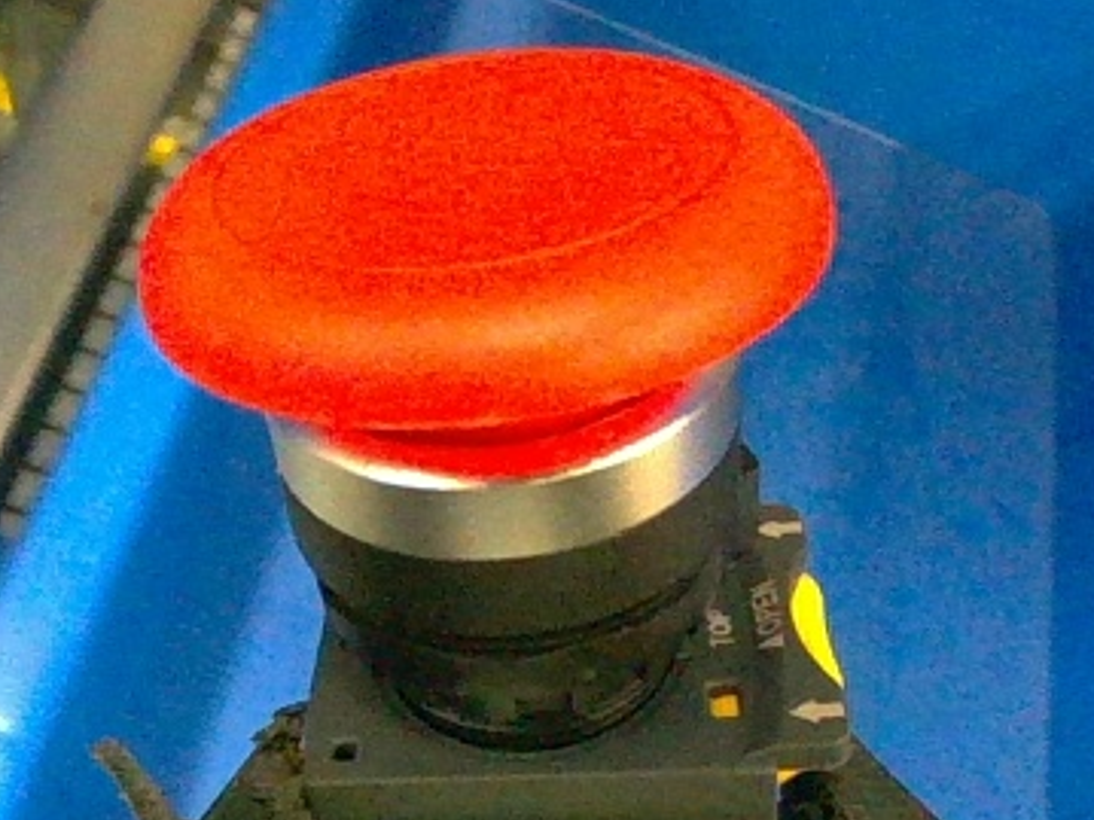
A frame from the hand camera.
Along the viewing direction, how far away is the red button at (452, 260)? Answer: about 6.4 centimeters
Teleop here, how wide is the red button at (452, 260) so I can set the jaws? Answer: about 3.9 centimeters
